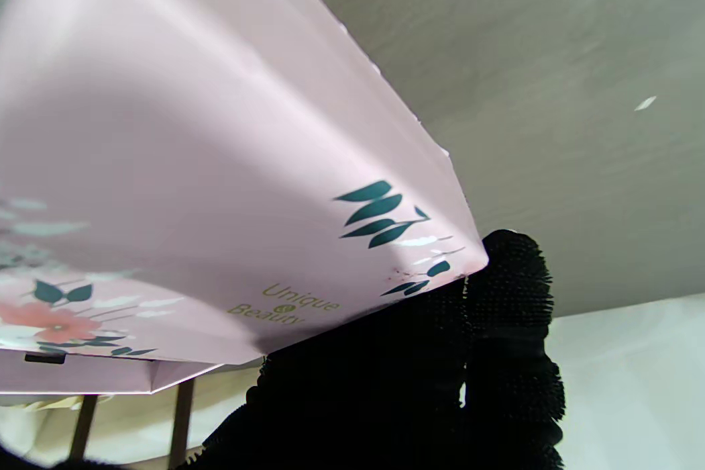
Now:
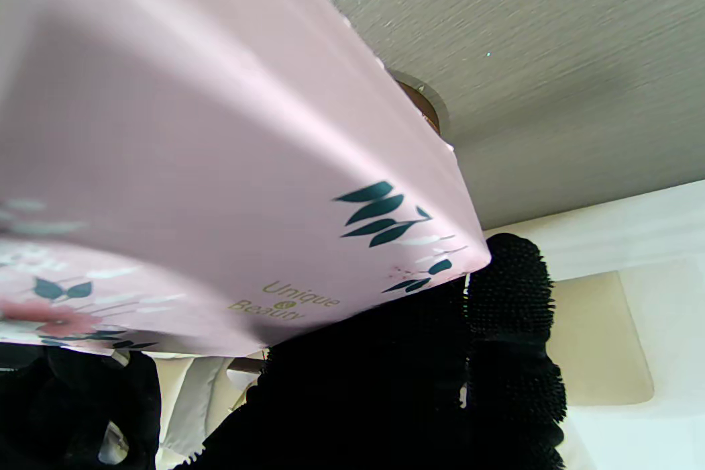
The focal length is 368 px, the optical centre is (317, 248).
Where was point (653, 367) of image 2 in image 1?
out of view
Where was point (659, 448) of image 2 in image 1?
out of view
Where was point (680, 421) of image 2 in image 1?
out of view
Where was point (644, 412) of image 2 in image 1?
out of view
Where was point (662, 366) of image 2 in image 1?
out of view
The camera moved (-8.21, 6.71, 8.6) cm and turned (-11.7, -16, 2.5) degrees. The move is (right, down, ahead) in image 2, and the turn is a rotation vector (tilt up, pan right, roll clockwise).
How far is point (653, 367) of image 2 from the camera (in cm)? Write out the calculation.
Same point in image 1: out of view, so can't triangulate
Depth by eye ~ 29.7 cm
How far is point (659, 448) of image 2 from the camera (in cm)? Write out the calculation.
Same point in image 1: out of view, so can't triangulate
Depth by eye ~ 27.5 cm
